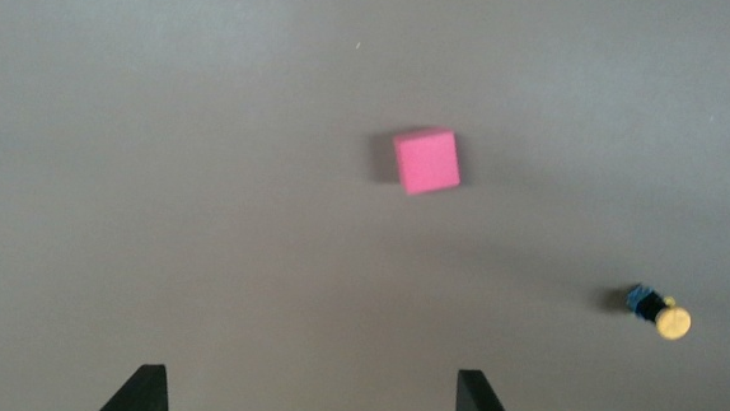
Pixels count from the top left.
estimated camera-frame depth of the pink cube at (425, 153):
54.1 centimetres
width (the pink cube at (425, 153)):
6.3 centimetres
